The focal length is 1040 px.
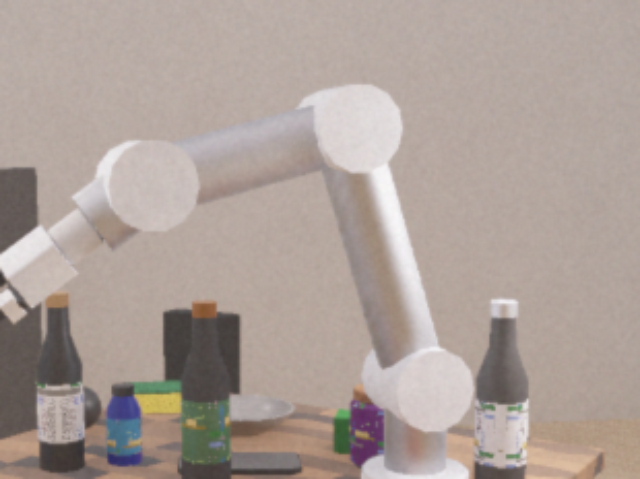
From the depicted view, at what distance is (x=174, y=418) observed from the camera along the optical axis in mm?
1591

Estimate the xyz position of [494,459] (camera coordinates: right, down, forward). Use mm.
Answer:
(203, 257, 1229)

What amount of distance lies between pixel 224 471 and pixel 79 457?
21.5 centimetres

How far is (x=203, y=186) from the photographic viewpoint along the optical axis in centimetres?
108.6

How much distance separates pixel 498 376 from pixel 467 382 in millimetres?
47

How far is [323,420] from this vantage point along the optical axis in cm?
159.3

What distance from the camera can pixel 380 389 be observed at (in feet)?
3.98

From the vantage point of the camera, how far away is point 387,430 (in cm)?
122.3

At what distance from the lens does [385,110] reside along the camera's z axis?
3.735ft

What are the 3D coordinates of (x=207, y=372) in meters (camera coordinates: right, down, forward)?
(-0.132, 0.157, 1.212)

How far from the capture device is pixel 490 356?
4.057 ft

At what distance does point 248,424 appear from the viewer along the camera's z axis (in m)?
1.45

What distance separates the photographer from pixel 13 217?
270.3cm

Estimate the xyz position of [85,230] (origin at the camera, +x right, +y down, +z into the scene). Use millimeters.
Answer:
(-242, -10, 1059)
